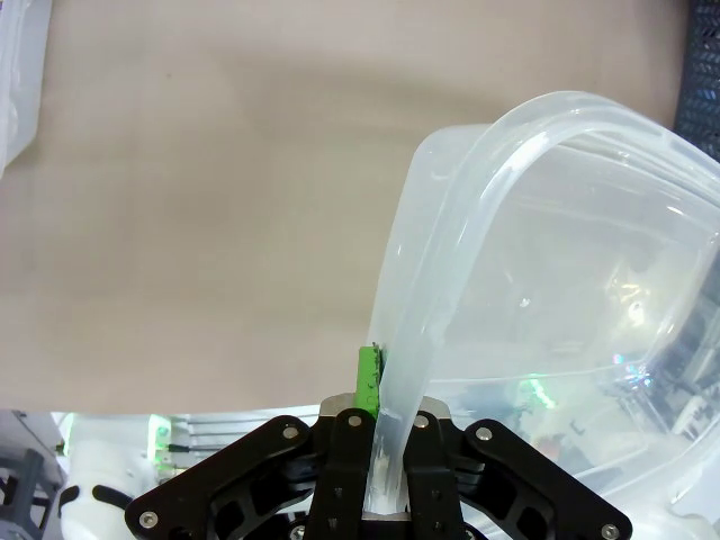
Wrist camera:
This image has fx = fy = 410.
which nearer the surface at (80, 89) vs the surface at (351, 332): surface at (80, 89)
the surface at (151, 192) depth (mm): 292
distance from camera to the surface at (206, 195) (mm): 311
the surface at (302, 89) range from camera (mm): 301
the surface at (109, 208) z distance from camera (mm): 283
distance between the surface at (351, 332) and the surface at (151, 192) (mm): 249
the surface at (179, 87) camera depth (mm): 263
